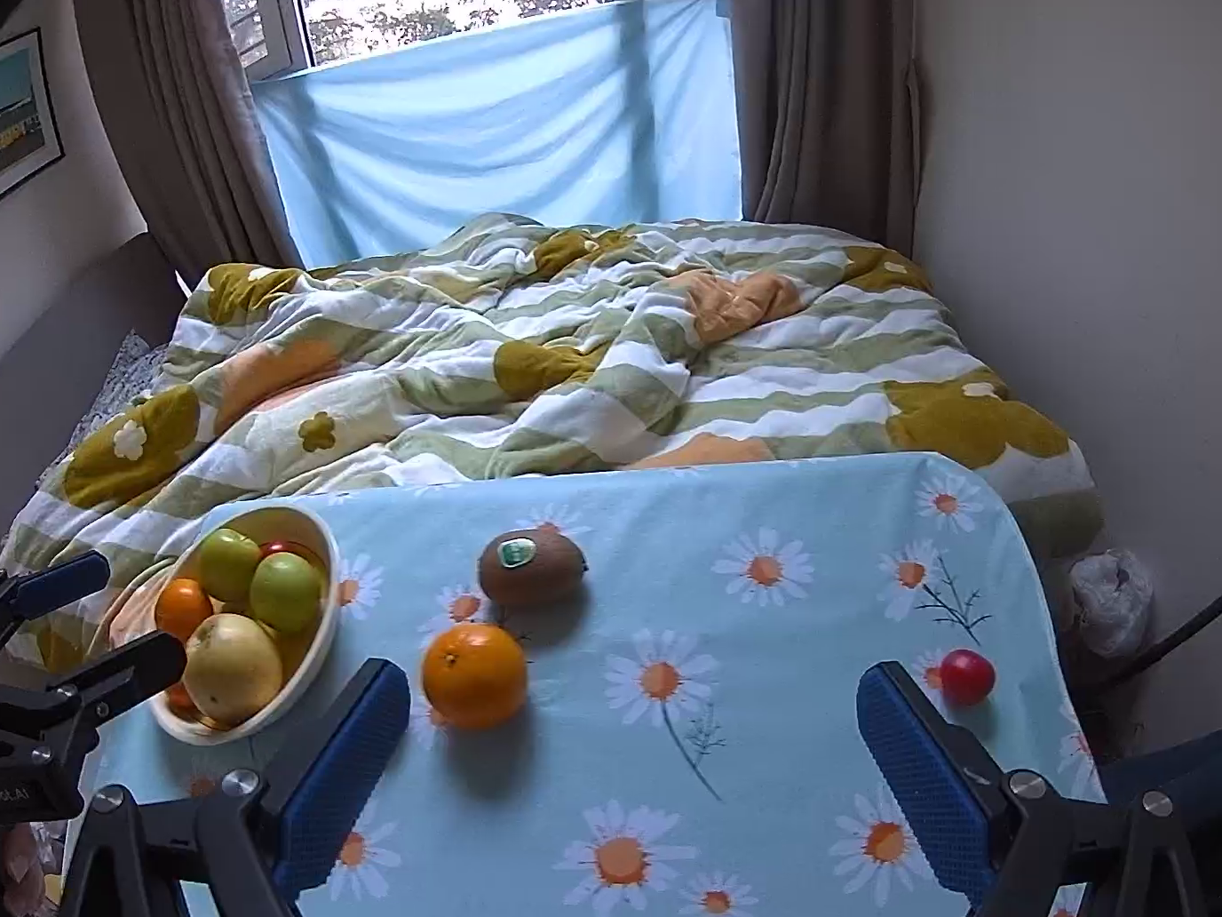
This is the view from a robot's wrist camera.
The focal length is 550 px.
* **the small red fruit compared to the cream bowl, nearer:** The small red fruit
* **closer to camera (the kiwi vs the striped floral quilt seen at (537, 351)):** The kiwi
* **the table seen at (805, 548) range from camera:** 344 mm
* **the kiwi est. width:** 65 mm
